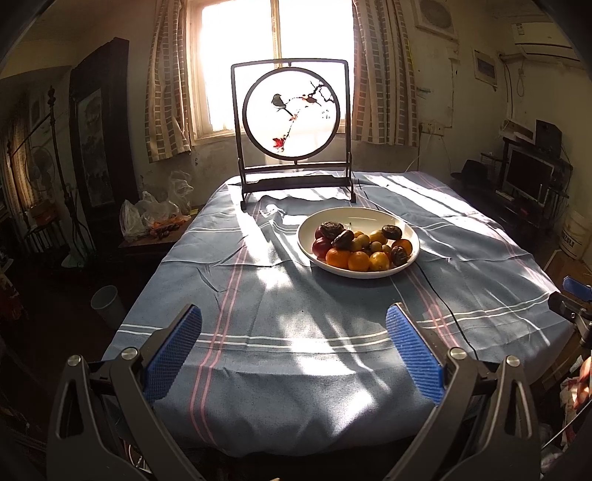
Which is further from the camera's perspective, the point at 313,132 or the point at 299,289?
the point at 313,132

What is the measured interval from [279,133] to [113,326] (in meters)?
1.398

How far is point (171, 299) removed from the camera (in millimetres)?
355

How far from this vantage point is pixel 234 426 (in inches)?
7.08

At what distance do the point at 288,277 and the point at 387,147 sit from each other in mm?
1226

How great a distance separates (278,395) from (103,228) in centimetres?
194.2

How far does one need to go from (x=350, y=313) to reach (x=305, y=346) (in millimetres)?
87

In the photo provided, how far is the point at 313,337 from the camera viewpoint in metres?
0.294

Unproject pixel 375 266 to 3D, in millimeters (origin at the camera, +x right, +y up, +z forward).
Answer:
(134, -38, 357)

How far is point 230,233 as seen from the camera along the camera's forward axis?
545 millimetres

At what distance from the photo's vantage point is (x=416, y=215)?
1.936 feet

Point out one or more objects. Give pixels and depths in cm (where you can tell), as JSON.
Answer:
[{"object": "monitor", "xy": [529, 177]}, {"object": "blue striped cloth", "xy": [281, 307], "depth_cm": 34.5}, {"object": "white plate", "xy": [370, 218], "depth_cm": 54.0}, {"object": "red apple", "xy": [320, 246], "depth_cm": 41.9}, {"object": "framed round screen", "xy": [292, 114], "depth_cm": 61.2}]

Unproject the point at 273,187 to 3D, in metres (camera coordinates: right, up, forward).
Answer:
(-0.067, 0.179, 0.724)

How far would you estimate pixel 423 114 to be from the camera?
1154 mm

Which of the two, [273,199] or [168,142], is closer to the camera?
[273,199]

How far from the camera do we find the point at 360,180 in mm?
850

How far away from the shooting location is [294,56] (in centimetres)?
106.4

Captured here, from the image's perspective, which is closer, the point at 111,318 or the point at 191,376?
the point at 191,376
